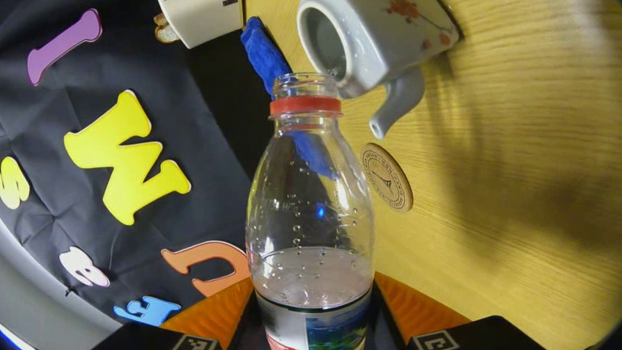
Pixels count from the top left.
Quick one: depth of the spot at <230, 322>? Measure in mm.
83 millimeters or so.
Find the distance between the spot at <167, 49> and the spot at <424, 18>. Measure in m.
It comes to 0.654 meters.
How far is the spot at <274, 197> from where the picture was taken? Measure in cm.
The depth is 9.3 centimeters.
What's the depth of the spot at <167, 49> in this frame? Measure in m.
I'd say 0.485 meters.
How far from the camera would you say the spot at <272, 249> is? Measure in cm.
Roughly 9.2 centimeters.
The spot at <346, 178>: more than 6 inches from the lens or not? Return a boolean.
False
